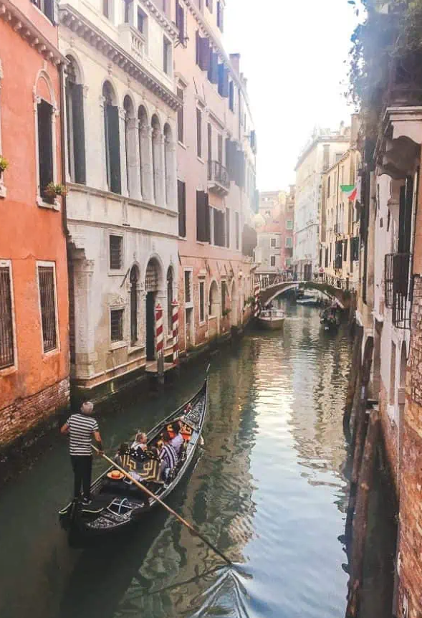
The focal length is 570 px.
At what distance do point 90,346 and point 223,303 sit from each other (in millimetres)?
11560

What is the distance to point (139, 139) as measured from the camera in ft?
41.5

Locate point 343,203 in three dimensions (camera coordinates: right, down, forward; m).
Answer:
(7.17, -5.72, 31.35)

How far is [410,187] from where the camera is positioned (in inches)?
233

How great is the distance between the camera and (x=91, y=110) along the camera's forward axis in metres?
10.2

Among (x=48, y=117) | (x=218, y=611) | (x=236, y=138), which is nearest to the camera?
(x=218, y=611)

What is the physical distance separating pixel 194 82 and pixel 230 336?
914cm

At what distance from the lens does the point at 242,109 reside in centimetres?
2527

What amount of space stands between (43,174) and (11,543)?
5.37 m

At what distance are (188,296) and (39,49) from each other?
8.94 meters

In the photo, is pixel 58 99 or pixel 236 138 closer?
pixel 58 99

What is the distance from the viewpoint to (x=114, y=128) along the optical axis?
11.3 metres

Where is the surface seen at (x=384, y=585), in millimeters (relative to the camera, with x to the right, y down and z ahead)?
(1619, 2581, 5391)

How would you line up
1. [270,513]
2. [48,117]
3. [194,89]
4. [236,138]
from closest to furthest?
[270,513], [48,117], [194,89], [236,138]

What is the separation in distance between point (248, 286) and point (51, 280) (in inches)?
743

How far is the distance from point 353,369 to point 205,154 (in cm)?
1013

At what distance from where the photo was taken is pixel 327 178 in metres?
37.8

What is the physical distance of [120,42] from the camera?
11.3 meters

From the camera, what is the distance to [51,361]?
8.75m

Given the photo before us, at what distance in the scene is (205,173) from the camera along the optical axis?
60.2 feet

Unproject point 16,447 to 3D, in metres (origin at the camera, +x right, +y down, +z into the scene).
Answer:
(-2.56, 1.82, 7.46)

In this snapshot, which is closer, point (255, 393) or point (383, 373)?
point (383, 373)

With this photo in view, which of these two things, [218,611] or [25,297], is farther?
[25,297]
